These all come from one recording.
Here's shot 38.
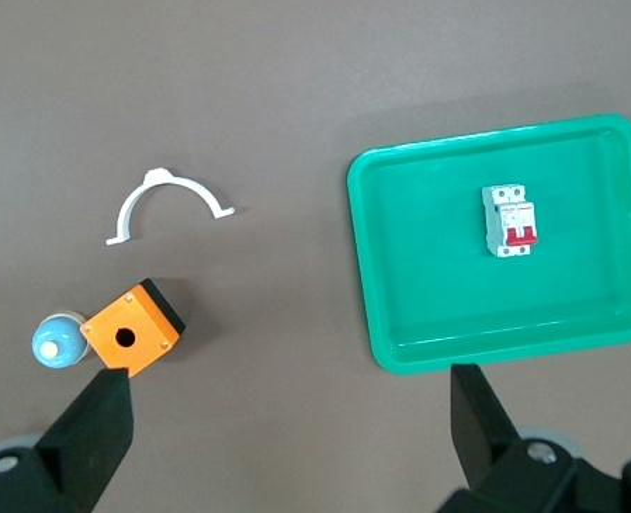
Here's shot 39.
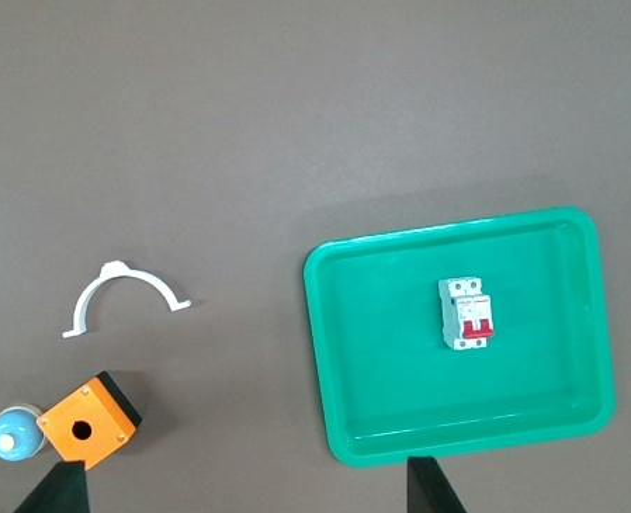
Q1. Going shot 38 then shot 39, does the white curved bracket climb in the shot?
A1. no

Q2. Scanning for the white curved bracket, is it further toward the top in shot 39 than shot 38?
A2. no

